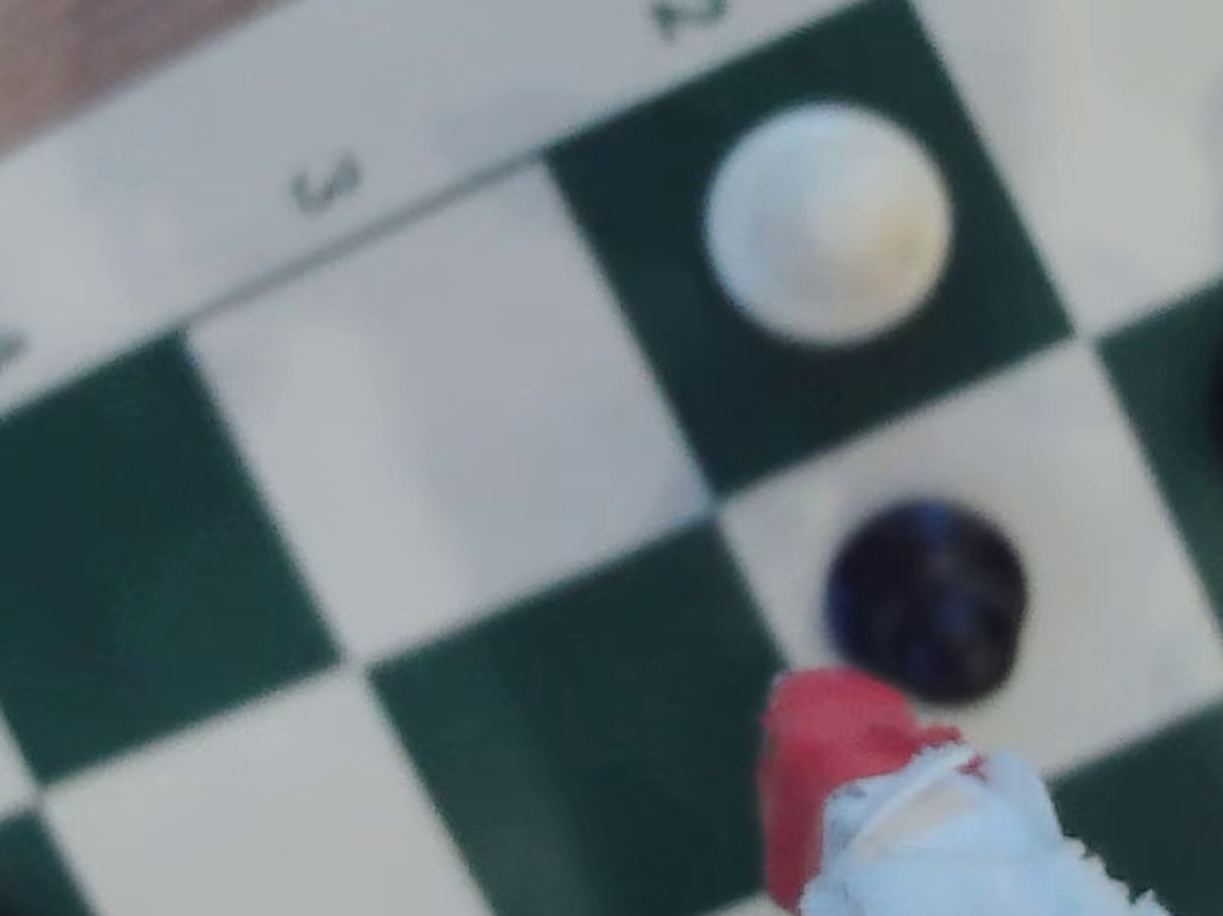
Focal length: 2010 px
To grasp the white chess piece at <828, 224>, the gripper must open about 21 mm.
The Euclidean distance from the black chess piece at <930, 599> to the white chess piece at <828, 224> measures 34 mm.
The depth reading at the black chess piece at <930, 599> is 171 mm.
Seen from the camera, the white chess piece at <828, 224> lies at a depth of 169 mm.
